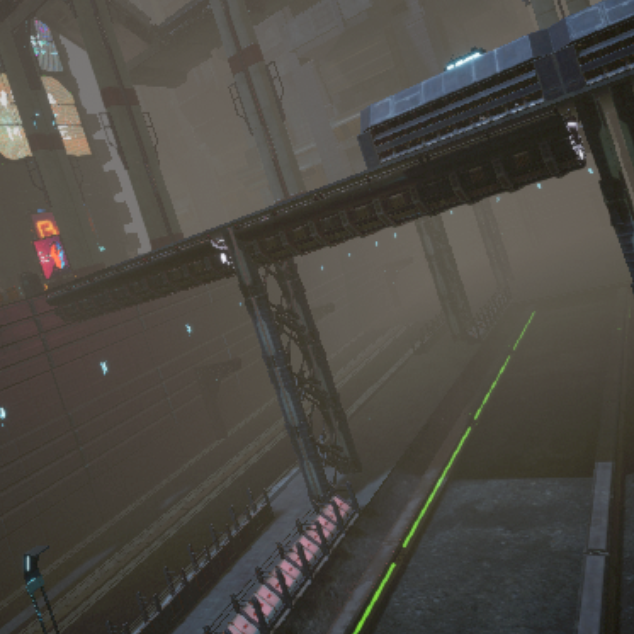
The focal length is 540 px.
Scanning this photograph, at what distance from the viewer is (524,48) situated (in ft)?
45.3

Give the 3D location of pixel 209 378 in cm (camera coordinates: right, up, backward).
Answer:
(-670, -356, -3495)

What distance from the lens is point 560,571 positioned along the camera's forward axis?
17.4 metres

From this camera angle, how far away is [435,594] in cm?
1828

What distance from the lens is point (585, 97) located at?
1403 centimetres

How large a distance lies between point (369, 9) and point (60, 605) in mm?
38309

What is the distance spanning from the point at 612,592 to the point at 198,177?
6270 centimetres

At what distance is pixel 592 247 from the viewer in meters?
57.2

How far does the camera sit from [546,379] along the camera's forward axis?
102 ft

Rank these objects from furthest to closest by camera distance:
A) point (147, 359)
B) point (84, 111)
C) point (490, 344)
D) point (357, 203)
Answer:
point (84, 111) > point (490, 344) > point (147, 359) > point (357, 203)

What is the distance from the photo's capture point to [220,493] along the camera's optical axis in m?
28.2

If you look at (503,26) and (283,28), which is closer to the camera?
(283,28)

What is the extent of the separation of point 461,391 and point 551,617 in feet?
54.5

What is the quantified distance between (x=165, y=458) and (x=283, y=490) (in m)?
10.0

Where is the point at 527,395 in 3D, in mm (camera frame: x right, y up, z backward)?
(11300, -3951, -29964)

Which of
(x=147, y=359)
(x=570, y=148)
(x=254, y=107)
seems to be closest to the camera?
(x=570, y=148)

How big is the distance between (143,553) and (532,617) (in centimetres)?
1603

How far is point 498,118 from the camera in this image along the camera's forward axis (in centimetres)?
1435

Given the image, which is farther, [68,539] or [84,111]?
[84,111]

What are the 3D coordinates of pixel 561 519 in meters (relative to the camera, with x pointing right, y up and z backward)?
(8.31, -6.67, -19.57)

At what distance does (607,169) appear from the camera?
564 inches

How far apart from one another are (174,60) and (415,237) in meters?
40.7

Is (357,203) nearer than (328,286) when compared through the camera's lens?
Yes
